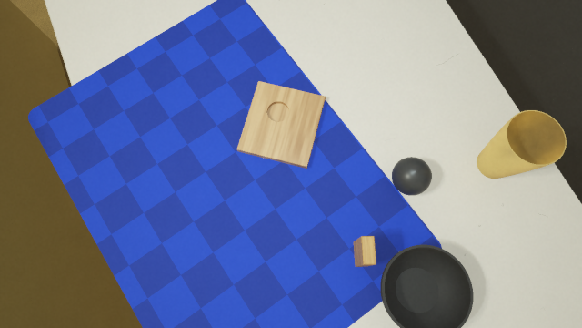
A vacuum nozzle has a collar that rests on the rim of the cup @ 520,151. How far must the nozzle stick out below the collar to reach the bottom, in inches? 3.4
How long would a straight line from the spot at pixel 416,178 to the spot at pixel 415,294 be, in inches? 5.0
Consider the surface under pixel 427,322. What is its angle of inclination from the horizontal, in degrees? 46
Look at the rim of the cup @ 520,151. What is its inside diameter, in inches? 2.2
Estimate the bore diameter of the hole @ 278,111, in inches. 1.1
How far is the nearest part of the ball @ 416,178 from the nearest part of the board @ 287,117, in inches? 3.8
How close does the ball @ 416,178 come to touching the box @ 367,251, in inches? 2.6
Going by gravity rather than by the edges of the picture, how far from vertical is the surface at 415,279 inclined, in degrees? 90
